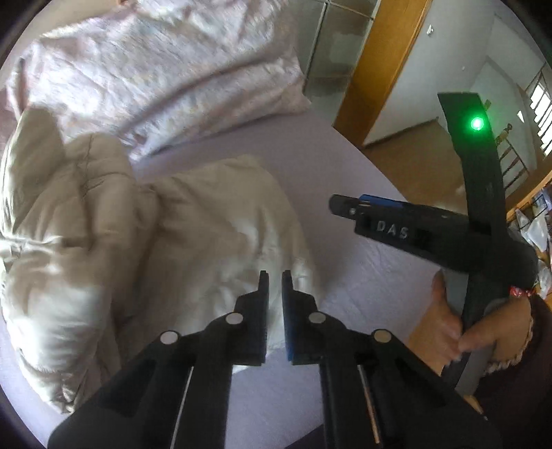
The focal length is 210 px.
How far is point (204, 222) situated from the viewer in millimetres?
229

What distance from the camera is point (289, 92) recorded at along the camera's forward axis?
1.224 feet

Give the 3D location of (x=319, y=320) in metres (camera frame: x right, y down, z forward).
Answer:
(0.019, 0.040, 0.081)

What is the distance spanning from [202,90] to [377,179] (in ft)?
1.181

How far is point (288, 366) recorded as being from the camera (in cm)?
20.8

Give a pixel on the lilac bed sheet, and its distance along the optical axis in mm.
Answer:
[345, 155], 389 mm

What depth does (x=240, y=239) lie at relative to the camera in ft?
0.748

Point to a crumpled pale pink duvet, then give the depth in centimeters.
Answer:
[155, 69], 21.4 centimeters

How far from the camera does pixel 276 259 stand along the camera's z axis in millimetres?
227

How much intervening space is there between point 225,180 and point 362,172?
0.259 metres

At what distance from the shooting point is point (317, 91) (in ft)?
3.632

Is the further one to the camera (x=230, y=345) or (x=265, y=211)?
(x=265, y=211)

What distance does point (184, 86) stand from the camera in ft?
0.845

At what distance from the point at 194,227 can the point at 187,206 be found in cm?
3.1

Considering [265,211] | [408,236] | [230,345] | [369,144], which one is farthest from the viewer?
[369,144]

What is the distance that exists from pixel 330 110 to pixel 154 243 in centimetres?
151.7

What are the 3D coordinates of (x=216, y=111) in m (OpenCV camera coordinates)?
(-0.101, -0.197, 0.318)

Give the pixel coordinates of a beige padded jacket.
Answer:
[104,225]

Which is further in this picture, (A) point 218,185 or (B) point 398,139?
(B) point 398,139

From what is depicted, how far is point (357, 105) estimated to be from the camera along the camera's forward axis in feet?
4.019
